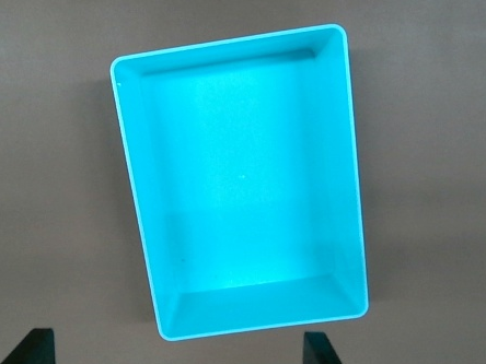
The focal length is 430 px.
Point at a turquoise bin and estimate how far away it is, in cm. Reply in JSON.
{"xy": [241, 300], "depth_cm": 54.4}
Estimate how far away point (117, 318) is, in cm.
59.4
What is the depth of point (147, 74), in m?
0.52
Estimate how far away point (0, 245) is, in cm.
57.7
